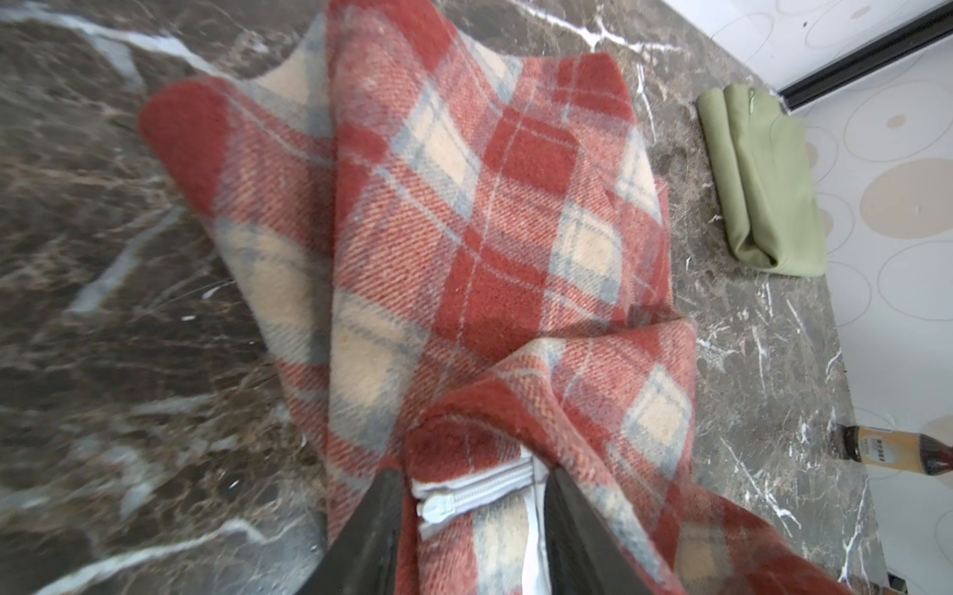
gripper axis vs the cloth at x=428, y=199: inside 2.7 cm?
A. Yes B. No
B.

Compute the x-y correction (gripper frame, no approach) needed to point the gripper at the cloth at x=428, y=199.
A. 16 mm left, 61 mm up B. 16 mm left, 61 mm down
A.

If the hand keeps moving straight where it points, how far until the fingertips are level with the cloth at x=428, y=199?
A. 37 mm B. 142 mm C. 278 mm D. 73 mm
D.

